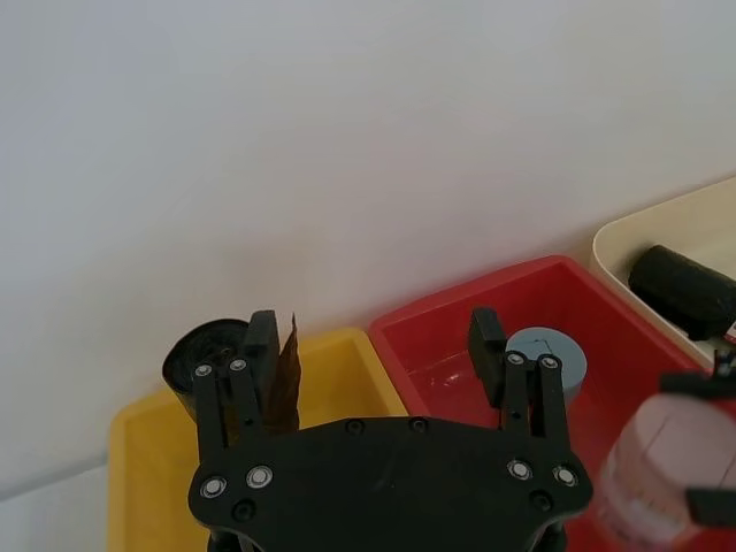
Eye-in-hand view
Give the 3D distance separating the point at column 646, row 255 and the point at column 472, row 251.

Taking depth into account, the point at column 646, row 255 and the point at column 472, row 251 are 7.3 in apart.

In the actual world, the point at column 439, row 159 is how far from the point at column 659, row 40?

The point at column 659, row 40 lies at a distance from the point at column 439, row 159 of about 7.5 in.

Quick one: depth of the point at column 689, row 297?

The depth of the point at column 689, row 297 is 15.3 in.

How far away from the viewer does the point at column 472, row 251 sit?

The point at column 472, row 251 sits 15.0 in from the camera.

